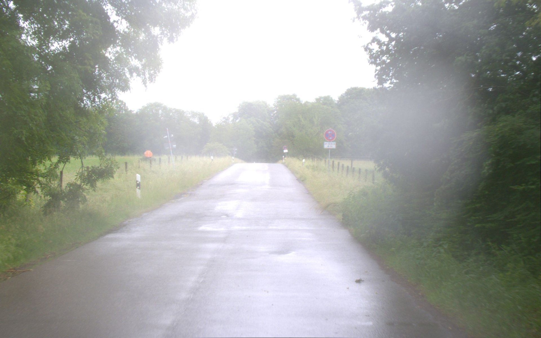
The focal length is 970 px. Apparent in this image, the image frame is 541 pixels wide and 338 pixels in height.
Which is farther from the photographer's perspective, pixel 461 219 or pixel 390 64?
pixel 390 64

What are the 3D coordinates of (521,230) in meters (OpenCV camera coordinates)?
(3.02, 0.77, 11.56)

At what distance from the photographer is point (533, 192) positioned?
36.7 feet

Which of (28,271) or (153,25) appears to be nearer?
(28,271)

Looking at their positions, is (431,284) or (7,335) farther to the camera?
(431,284)

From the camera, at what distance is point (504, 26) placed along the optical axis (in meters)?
12.4

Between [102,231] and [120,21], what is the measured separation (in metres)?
4.12

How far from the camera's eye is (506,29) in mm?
13735

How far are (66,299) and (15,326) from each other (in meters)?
1.61

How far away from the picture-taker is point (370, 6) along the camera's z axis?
13160 millimetres

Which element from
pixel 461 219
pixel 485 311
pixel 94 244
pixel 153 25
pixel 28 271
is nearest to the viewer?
pixel 485 311

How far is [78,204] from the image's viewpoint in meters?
21.3

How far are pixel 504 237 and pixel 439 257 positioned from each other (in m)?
0.87

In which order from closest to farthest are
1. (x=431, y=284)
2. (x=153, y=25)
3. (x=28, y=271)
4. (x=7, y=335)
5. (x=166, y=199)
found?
(x=7, y=335), (x=431, y=284), (x=28, y=271), (x=153, y=25), (x=166, y=199)

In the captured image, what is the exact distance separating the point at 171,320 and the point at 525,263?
14.3ft

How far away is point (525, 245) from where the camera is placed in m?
11.2

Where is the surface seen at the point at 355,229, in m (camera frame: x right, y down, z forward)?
(1.81, 1.34, 20.24)

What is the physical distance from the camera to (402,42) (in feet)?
43.7

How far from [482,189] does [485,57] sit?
7.86 ft

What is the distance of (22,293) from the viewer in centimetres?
1099

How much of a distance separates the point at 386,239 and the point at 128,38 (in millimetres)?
6861

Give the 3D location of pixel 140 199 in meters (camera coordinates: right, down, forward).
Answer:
(-3.81, 1.01, 28.61)

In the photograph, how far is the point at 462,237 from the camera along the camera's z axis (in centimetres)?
1218
